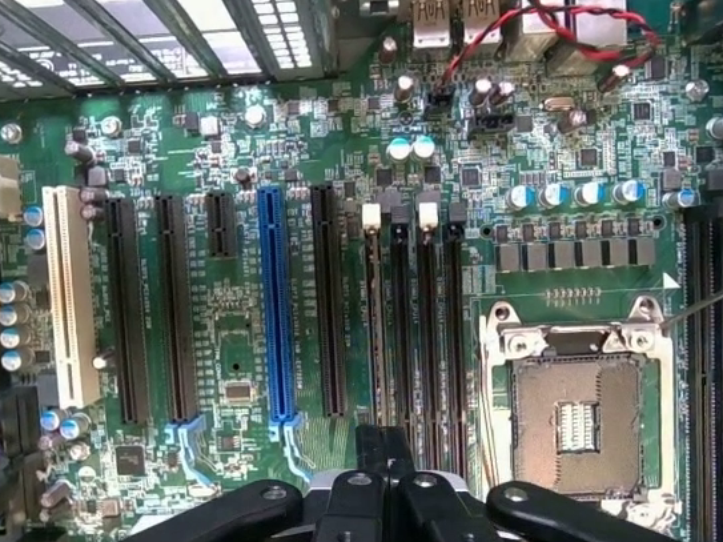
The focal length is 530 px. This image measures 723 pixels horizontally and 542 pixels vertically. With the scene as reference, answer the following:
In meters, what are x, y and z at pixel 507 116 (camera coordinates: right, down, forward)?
(0.054, -0.057, 0.200)

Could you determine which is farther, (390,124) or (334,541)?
(390,124)

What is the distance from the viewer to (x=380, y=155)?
208 mm

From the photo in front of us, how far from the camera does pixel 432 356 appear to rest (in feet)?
0.678

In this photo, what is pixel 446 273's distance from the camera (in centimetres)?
20.6

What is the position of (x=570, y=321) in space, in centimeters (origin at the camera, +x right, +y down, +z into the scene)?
(8.2, 2.0, 20.8)

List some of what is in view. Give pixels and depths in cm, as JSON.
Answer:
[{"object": "bare CPU socket", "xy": [574, 418], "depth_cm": 20.8}, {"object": "ram", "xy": [376, 325], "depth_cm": 20.7}]

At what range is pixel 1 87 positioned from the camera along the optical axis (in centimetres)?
19.4

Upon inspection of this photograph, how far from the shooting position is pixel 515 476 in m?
0.208

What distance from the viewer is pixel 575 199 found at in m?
0.208

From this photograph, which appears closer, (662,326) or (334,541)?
(334,541)

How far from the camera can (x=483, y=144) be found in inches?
8.19

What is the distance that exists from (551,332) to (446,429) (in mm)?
56

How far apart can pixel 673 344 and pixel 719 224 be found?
49 mm

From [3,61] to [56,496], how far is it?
165mm

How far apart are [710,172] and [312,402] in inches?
6.99

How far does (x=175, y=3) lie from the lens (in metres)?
0.145
